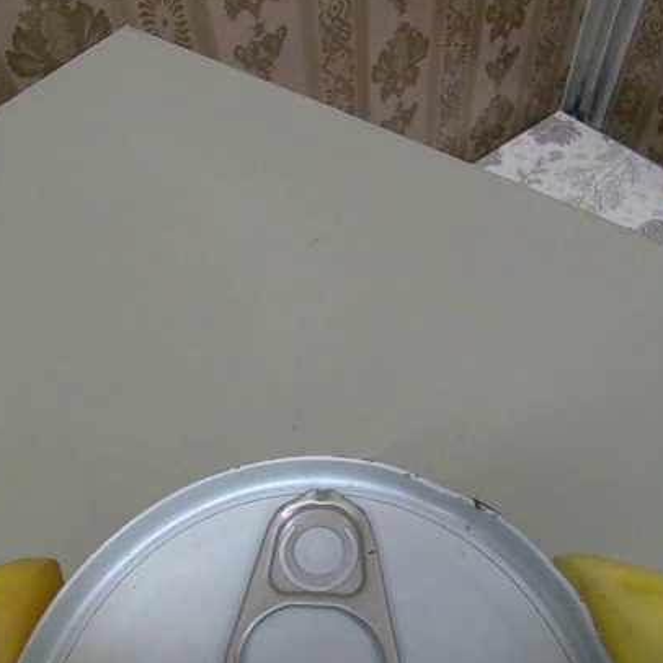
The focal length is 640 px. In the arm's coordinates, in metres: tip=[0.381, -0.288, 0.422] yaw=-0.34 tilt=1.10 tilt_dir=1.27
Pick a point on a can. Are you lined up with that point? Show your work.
Can: at (301, 601)
Where the gripper would land if lowered vertically: (310, 589)
Offset right in the picture ~ 0.000 m
Offset up in the picture ~ -0.006 m
Picture right, in the arm's axes = (cos(yaw), sin(yaw)) = (cos(-0.34), sin(-0.34)) = (0.943, -0.333)
Picture up, in the arm's axes = (-sin(yaw), cos(yaw)) = (0.333, 0.943)
Move = offset right * picture right + offset up * picture up = 0.000 * (0.943, -0.333) + (-0.006) * (0.333, 0.943) = (-0.002, -0.006) m
Target = tip + move = (0.381, -0.288) + (-0.002, -0.006) = (0.379, -0.294) m
Length of the move = sqrt((-0.002)**2 + (-0.006)**2) = 0.006 m
Lined up (within 0.02 m)? 0.006 < 0.02, so yes
